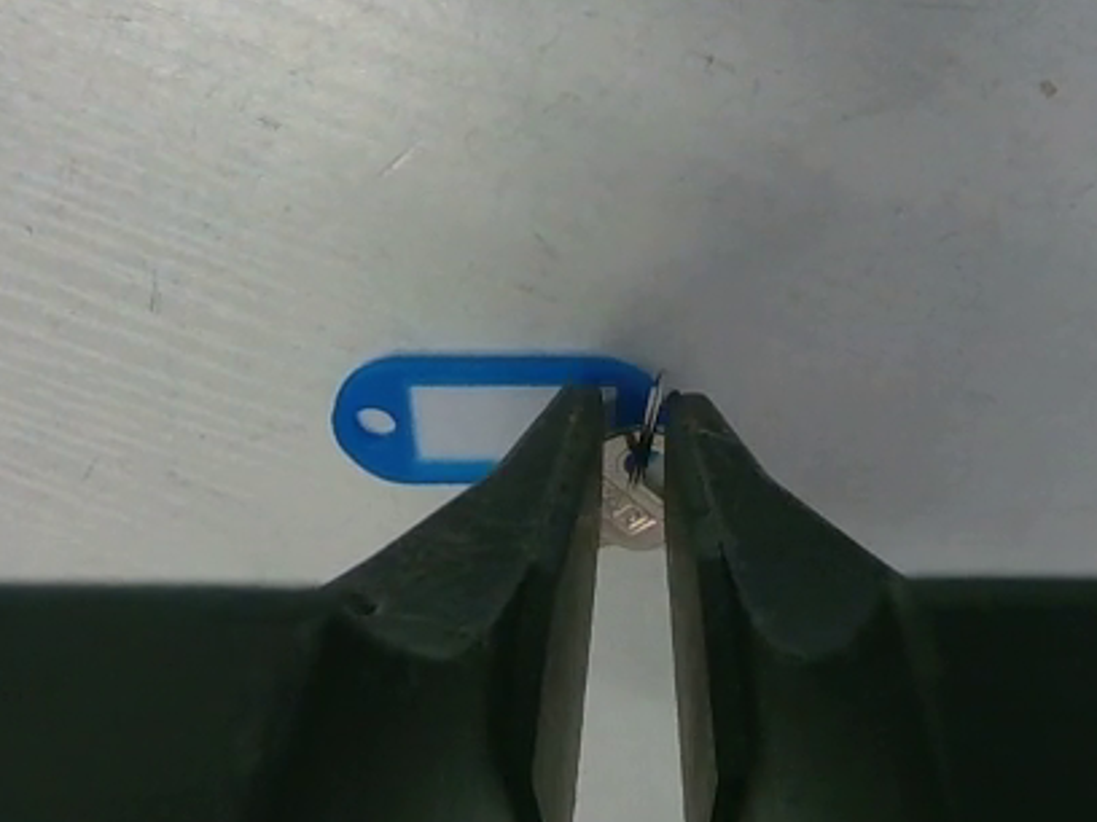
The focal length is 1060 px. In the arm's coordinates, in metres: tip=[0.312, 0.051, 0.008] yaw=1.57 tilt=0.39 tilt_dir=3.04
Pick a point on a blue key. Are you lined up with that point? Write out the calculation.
Blue key: at (471, 417)
Going straight down, the gripper lands at: (631, 389)
Offset right in the image ≈ -0.024 m
Offset up in the image ≈ -0.005 m
Image right, in the arm's axes = (cos(yaw), sin(yaw)) = (cos(1.57), sin(1.57)) = (0.001, 1.000)
Image up, in the arm's axes = (-sin(yaw), cos(yaw)) = (-1.000, 0.001)
Move = offset right × image right + offset up × image up = -0.024 × (0.001, 1.000) + (-0.005) × (-1.000, 0.001) = (0.005, -0.024) m
Target = tip + move = (0.312, 0.051) + (0.005, -0.024) = (0.317, 0.027) m
Distance to move = √(0.005² + (-0.024)²) = 0.025 m
Lined up (within 0.02 m)? 0.025 ≥ 0.02, so no
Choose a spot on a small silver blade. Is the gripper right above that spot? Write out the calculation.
Small silver blade: at (630, 503)
Going straight down, the gripper lands at: (631, 389)
Offset right in the image ≈ 0.000 m
Offset up in the image ≈ -0.020 m
Image right, in the arm's axes = (cos(yaw), sin(yaw)) = (cos(1.57), sin(1.57)) = (0.001, 1.000)
Image up, in the arm's axes = (-sin(yaw), cos(yaw)) = (-1.000, 0.001)
Move = offset right × image right + offset up × image up = 0.000 × (0.001, 1.000) + (-0.020) × (-1.000, 0.001) = (0.020, 0.000) m
Target = tip + move = (0.312, 0.051) + (0.020, 0.000) = (0.332, 0.051) m
Distance to move = √(0.020² + 0.000²) = 0.02000 m
Lined up (within 0.02 m)? 0.02000 ≥ 0.02, so no
